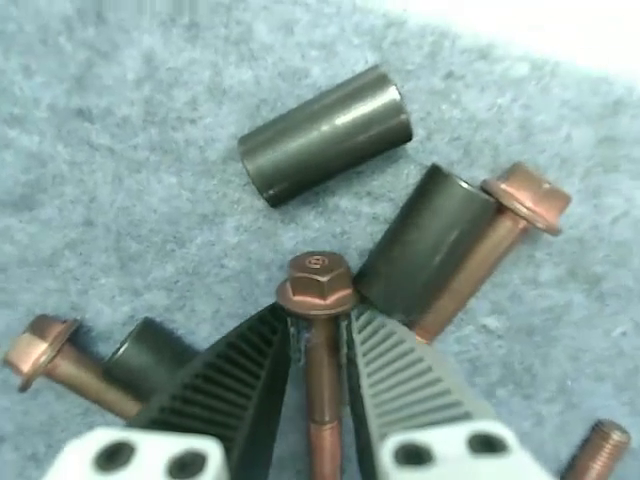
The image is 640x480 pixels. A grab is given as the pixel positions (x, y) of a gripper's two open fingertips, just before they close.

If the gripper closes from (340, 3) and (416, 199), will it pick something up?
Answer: No

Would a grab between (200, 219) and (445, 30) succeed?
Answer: Yes

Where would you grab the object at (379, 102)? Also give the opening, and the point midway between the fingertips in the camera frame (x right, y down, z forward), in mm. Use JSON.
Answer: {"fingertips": [[279, 49], [362, 213]], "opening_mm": 40, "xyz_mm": [1, -23, 101]}

